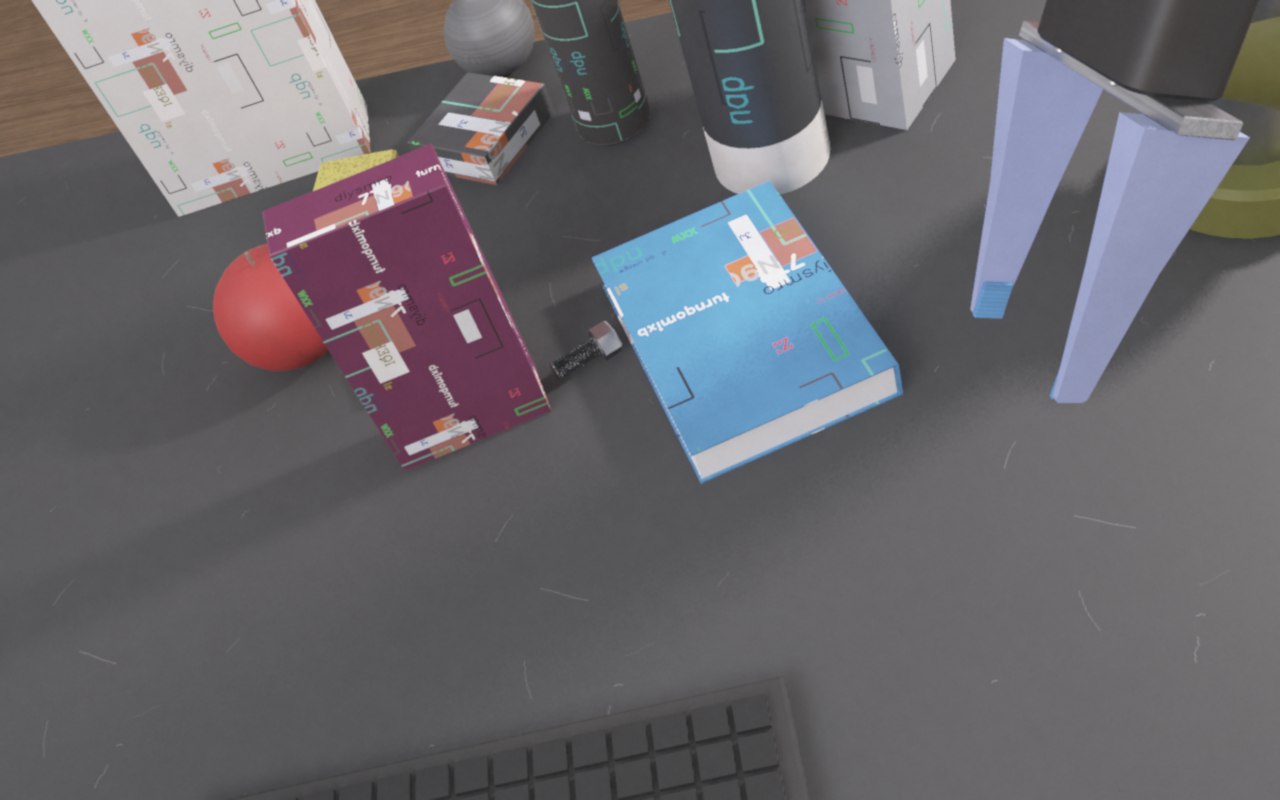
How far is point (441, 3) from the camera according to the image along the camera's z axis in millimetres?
2799

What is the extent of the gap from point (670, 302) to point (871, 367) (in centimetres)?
13.0

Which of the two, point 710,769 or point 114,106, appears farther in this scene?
point 114,106

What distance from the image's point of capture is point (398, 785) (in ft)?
2.06

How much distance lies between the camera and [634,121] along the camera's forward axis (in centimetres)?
91.1

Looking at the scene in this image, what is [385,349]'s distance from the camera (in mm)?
709

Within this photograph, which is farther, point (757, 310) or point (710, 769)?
point (757, 310)

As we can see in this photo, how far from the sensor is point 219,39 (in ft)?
2.95

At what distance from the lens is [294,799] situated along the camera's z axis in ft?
2.09

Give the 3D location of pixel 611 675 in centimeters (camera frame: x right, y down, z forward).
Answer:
(-1.4, 13.5, 65.7)

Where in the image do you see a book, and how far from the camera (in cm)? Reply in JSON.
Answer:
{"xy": [745, 331], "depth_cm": 74.7}

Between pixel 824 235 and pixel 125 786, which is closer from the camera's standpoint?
pixel 125 786

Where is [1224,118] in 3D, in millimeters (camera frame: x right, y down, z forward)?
(174, -84, 401)

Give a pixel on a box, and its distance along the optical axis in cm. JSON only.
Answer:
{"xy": [484, 126], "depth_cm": 92.9}

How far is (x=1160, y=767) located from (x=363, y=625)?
0.40m

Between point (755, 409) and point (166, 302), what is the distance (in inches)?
17.96

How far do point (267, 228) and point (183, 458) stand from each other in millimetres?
229

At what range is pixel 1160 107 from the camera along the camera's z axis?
1.332ft

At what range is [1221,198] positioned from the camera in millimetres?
714
